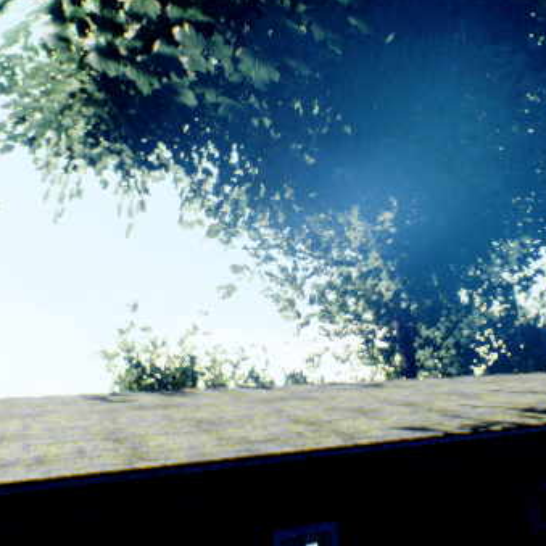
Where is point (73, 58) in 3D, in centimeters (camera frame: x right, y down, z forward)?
(-364, -396, 938)

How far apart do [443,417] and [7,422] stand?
24.3 feet

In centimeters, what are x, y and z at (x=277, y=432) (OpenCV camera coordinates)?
(11, 239, 815)

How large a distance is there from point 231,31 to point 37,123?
11.1ft

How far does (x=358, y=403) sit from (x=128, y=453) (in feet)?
18.3

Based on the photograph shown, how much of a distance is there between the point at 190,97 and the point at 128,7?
1709 millimetres

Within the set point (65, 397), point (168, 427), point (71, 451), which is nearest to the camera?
point (71, 451)

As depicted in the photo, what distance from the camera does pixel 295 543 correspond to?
1355 cm

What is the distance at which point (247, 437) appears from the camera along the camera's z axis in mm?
7813

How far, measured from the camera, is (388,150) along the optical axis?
9693 mm

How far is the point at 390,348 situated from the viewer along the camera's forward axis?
26.6 meters

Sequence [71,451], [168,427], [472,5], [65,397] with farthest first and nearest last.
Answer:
[65,397], [472,5], [168,427], [71,451]

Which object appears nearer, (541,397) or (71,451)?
(71,451)

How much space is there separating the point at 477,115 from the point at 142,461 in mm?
12779

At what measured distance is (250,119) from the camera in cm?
778

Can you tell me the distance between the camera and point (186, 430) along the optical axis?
830 cm

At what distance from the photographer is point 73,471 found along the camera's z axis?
20.0 ft

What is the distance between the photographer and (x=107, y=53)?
7.43 meters

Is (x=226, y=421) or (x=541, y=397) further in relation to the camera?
(x=541, y=397)

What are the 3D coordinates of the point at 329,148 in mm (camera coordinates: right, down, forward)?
(1030, -2247, 9012)

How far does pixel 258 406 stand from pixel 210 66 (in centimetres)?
655

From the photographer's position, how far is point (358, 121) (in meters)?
8.20
